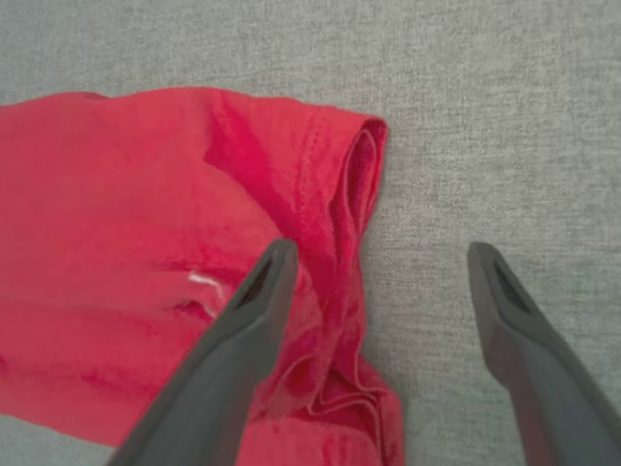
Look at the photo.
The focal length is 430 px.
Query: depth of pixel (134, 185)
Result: approx. 0.170 metres
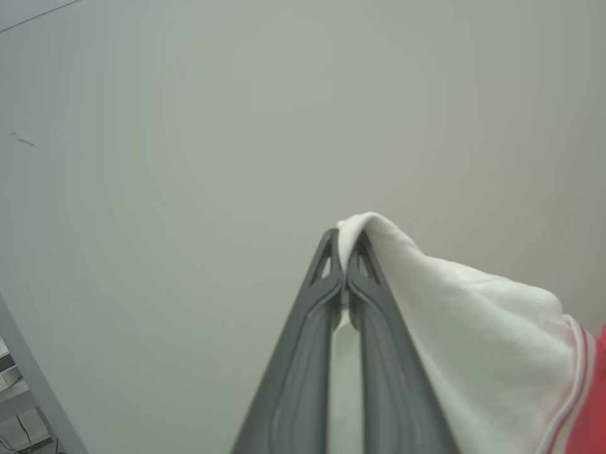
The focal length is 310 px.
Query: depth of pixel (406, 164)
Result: approx. 0.432 metres
